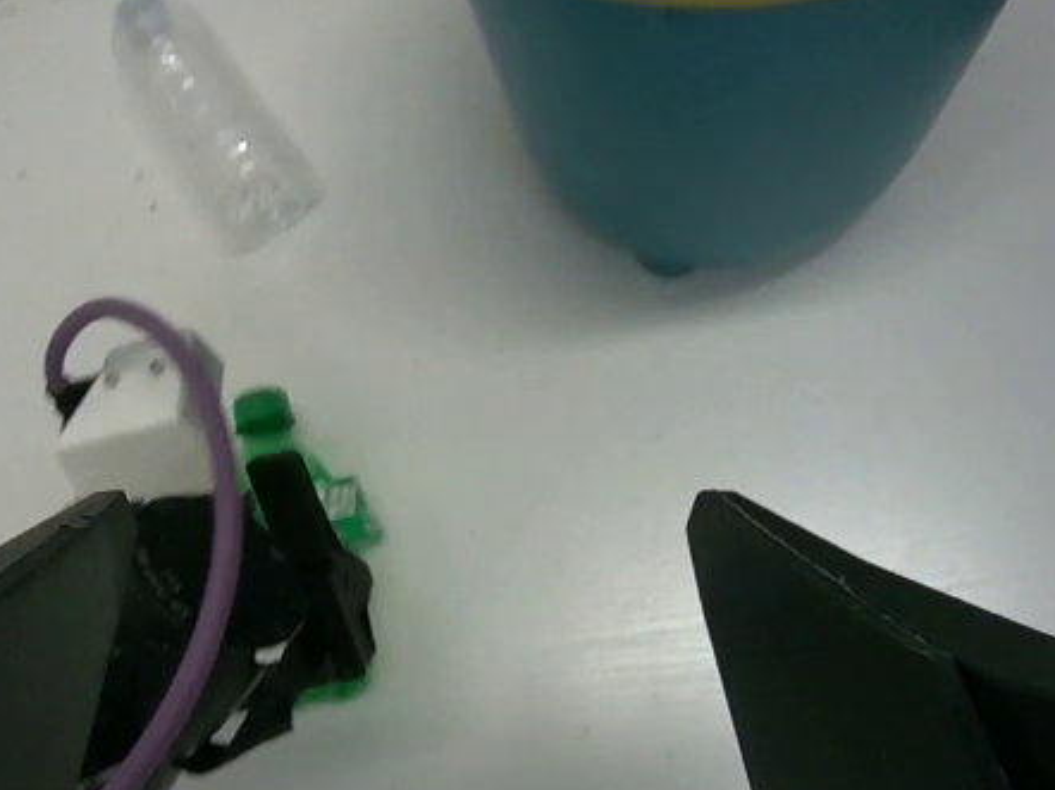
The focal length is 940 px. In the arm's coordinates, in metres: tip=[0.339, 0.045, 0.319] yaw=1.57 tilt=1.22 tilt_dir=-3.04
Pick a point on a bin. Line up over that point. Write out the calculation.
Bin: at (743, 120)
Going straight down, the gripper lands at: (592, 653)
Error right in the picture ≈ 0.079 m
Error up in the picture ≈ 0.161 m
Picture right, in the arm's axes = (cos(yaw), sin(yaw)) = (cos(1.57), sin(1.57)) = (0.001, 1.000)
Picture up, in the arm's axes = (-sin(yaw), cos(yaw)) = (-1.000, 0.001)
Move = error right × picture right + error up × picture up = 0.079 × (0.001, 1.000) + 0.161 × (-1.000, 0.001) = (-0.161, 0.079) m
Goal = tip + move = (0.339, 0.045) + (-0.161, 0.079) = (0.178, 0.124) m
Distance to move = √((-0.161)² + 0.079²) = 0.179 m
Already lined up (within 0.02 m)? 0.179 ≥ 0.02, so no
